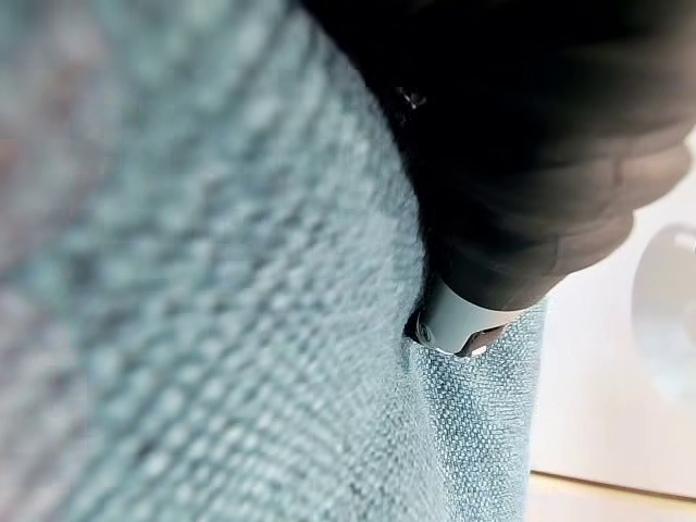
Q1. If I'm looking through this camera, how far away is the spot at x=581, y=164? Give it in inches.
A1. 2.0in

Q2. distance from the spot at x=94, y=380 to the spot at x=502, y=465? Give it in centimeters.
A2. 12.6cm

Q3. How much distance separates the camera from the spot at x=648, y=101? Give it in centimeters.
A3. 4.6cm

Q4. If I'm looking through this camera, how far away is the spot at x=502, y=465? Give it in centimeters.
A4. 11.9cm

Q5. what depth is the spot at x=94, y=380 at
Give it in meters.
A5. 0.041m

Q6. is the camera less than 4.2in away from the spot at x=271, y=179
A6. Yes

